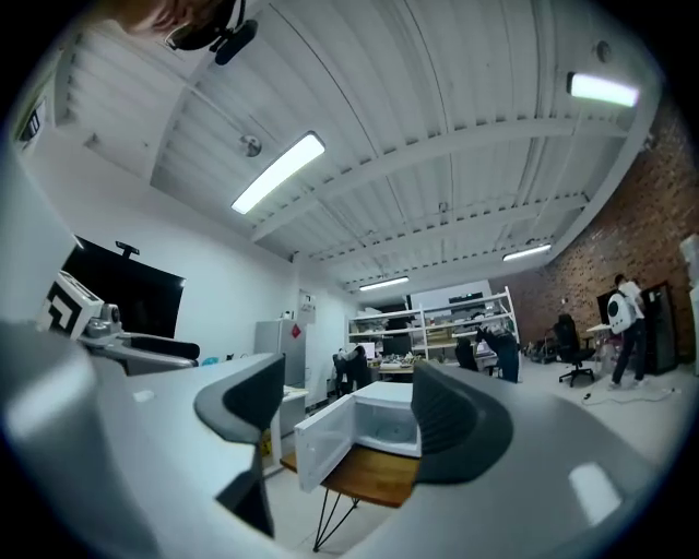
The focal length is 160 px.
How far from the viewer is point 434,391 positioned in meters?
0.063

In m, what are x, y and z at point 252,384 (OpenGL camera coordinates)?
(-0.039, -0.048, -0.056)

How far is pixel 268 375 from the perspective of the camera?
66 mm

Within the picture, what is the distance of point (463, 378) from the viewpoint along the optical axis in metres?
0.056

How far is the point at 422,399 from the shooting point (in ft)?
0.227

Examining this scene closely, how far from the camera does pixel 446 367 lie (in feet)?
0.224

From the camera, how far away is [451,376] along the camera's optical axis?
0.197 feet

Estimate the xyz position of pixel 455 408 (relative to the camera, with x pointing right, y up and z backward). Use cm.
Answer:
(4.6, -5.7, -5.0)

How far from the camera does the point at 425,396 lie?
0.067 m

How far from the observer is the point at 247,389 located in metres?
0.053

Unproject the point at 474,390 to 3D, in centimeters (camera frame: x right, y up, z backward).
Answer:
(5.0, -4.7, -4.7)

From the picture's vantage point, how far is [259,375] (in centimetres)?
6.0
